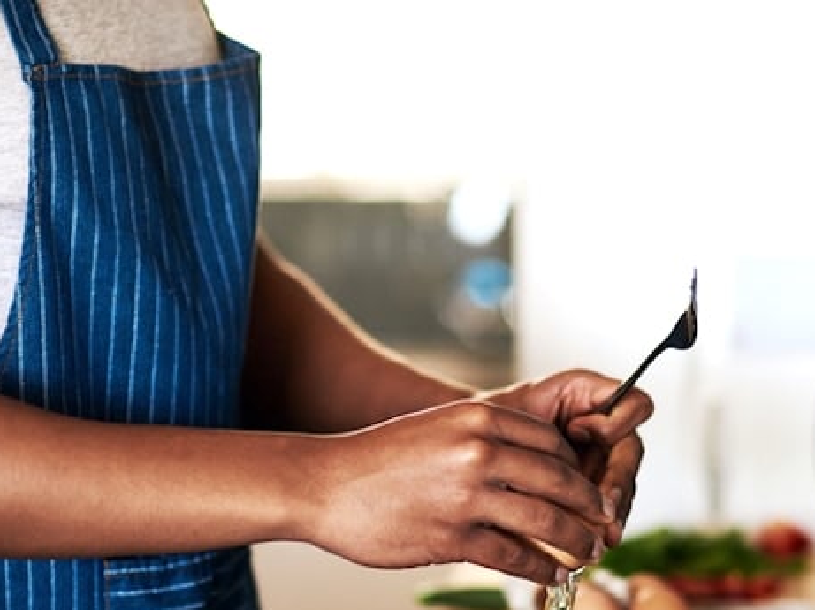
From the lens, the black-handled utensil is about 1.61 m away.
